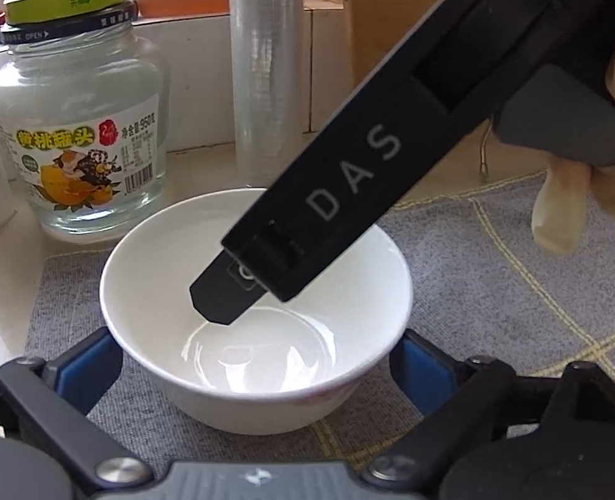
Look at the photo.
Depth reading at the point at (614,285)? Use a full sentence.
The point at (614,285) is at a depth of 24.3 centimeters.
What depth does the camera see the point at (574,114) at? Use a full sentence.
The camera is separated from the point at (574,114) by 9.6 centimeters.
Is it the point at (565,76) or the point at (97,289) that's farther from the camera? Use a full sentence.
Checking the point at (565,76) against the point at (97,289), the farther from the camera turns out to be the point at (97,289).
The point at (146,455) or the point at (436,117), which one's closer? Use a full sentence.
Of the point at (436,117) and the point at (146,455), nearest the camera position is the point at (436,117).
